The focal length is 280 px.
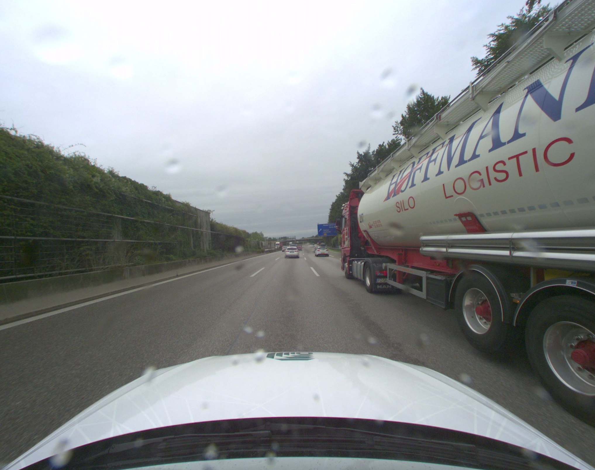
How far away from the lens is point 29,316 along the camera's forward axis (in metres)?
6.24

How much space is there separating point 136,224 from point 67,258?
407 centimetres

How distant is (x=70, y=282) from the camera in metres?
7.92

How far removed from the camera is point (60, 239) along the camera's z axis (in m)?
8.41

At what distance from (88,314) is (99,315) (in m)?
0.37

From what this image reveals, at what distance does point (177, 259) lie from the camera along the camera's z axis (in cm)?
1646

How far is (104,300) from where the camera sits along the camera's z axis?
313 inches

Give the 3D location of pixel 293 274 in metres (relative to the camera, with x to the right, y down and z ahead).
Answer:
(-0.20, 2.09, 14.91)

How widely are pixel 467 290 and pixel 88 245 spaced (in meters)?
11.3

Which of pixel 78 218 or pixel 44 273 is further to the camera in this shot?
pixel 78 218

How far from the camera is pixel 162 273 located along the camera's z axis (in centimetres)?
1353

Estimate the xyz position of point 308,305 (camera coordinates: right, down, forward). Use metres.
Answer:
(0.27, 1.77, 7.12)

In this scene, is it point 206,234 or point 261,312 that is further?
point 206,234

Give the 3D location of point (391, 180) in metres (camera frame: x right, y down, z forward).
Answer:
(2.25, -1.29, 6.96)

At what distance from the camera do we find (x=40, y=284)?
694 centimetres

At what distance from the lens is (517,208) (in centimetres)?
326

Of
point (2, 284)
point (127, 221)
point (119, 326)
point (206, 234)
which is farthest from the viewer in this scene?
point (206, 234)

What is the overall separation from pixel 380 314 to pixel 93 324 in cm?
598

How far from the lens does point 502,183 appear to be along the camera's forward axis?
134 inches

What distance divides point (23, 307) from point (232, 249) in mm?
26653

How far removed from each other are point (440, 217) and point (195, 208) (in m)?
19.2

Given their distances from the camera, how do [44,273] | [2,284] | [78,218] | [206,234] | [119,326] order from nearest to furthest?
1. [119,326]
2. [2,284]
3. [44,273]
4. [78,218]
5. [206,234]

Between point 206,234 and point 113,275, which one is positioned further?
point 206,234
